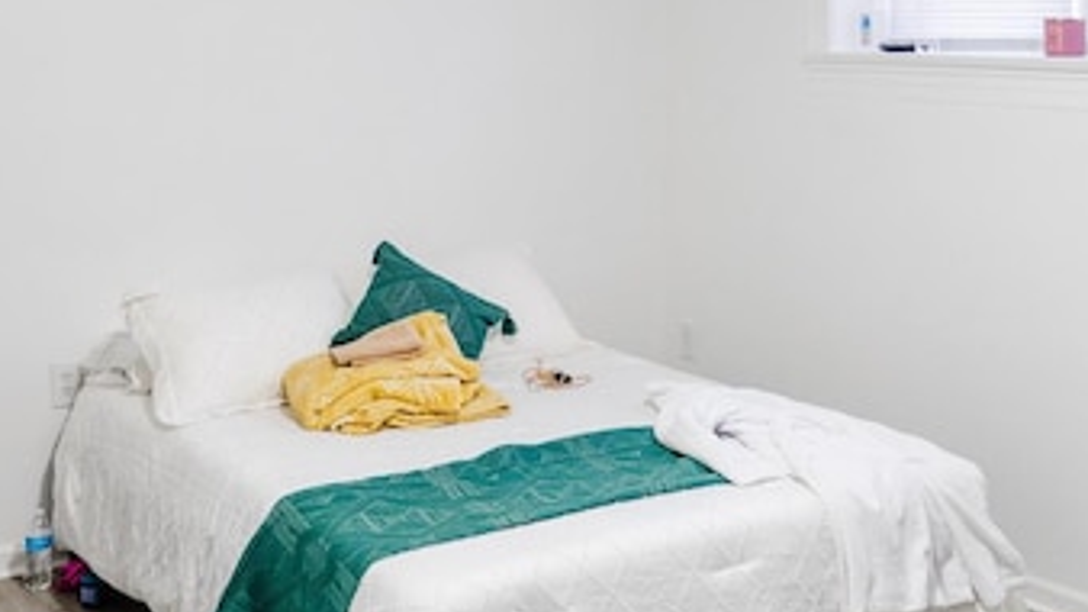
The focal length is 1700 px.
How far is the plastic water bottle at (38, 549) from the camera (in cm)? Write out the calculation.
Opposite edges: (38, 509), (38, 589)
Actual size ≈ 21.6 cm
Size in the image = 589 - 509 = 80 px
Distance = focal length * actual size / size in the image = 1700 * 21.6 / 80 = 459.0 cm
